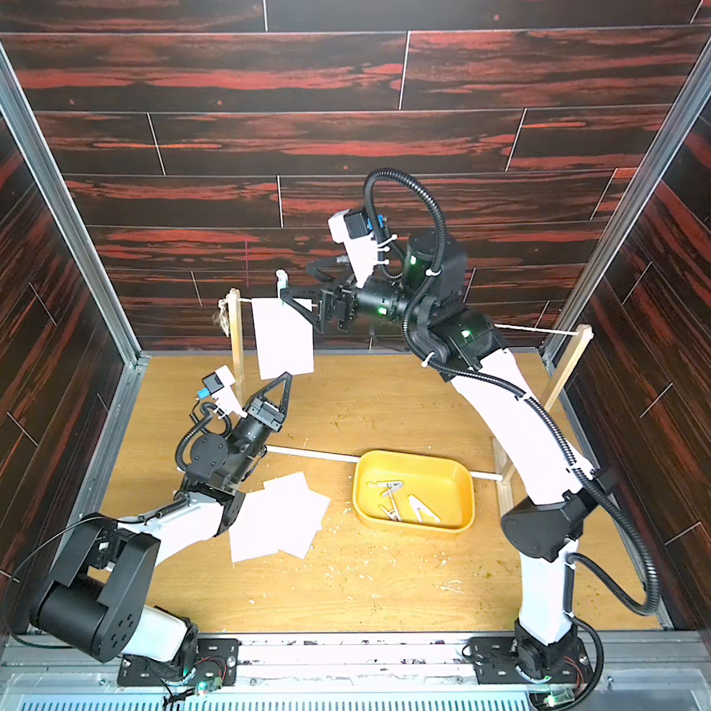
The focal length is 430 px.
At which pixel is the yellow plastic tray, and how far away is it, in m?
(403, 490), 0.961 m
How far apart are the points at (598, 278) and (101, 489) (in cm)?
126.3
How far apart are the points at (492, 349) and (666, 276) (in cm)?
59.1
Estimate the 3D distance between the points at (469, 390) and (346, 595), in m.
0.514
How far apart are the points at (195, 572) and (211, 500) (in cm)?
29.7
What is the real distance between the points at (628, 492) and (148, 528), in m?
0.983
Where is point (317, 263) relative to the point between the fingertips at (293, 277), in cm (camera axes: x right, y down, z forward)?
3.4, -2.7, 2.1
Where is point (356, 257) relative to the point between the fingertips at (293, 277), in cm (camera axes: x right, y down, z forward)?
8.3, -0.6, -7.3
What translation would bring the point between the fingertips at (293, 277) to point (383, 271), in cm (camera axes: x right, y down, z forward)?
12.0, 0.8, -5.7
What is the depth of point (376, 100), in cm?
75.1
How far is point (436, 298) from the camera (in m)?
0.509
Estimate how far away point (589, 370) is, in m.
1.074
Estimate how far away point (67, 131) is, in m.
0.809
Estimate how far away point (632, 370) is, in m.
0.929
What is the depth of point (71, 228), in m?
0.932
